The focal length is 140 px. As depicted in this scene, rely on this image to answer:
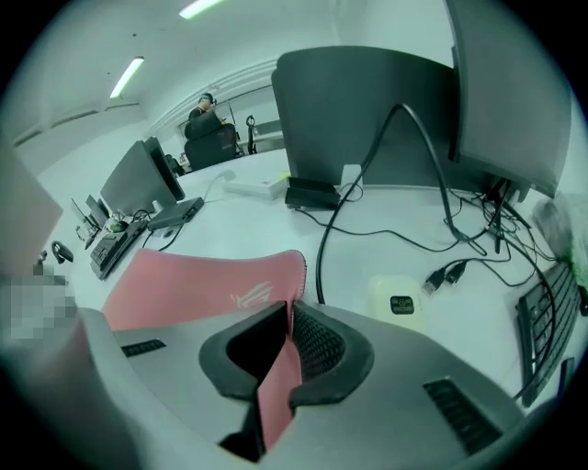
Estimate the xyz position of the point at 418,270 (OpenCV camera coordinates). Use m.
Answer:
(0.146, 0.044, 0.125)

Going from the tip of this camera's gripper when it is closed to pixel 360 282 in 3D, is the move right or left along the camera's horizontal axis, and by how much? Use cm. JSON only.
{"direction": "right", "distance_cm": 8.0}

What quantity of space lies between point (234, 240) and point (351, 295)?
0.19m

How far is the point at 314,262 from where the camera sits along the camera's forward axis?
0.540 feet

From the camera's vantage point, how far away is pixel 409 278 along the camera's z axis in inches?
4.62

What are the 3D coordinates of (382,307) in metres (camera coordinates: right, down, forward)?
(0.076, 0.064, 0.096)

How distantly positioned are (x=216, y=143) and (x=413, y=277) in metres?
1.20

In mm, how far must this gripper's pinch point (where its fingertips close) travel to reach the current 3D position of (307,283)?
47

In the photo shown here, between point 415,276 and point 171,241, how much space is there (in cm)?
42.7

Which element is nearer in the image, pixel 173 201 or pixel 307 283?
pixel 307 283

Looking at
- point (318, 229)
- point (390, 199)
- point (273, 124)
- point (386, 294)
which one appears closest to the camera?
point (386, 294)

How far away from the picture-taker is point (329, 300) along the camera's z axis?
128mm

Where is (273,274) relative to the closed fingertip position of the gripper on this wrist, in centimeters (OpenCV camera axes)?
(-1.4, -0.7, 4.0)

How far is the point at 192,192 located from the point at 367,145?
62.0 centimetres

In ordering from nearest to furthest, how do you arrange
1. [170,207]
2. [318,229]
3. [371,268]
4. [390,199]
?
[371,268] → [318,229] → [390,199] → [170,207]

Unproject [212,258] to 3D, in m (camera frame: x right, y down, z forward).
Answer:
(-0.124, 0.040, 0.196)

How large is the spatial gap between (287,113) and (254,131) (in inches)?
125.77

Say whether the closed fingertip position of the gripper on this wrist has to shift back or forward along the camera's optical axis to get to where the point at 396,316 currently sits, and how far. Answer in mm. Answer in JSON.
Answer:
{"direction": "back", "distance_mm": 23}

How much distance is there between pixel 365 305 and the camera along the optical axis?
114 millimetres

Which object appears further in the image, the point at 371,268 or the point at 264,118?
the point at 264,118

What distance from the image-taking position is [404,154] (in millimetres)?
187

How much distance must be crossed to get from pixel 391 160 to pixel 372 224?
5.19 inches

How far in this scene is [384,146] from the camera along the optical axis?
0.19m

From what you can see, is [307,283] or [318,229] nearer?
[307,283]

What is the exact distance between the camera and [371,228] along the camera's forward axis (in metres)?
0.19

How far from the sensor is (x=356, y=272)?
0.472 feet

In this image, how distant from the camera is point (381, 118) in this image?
157 millimetres
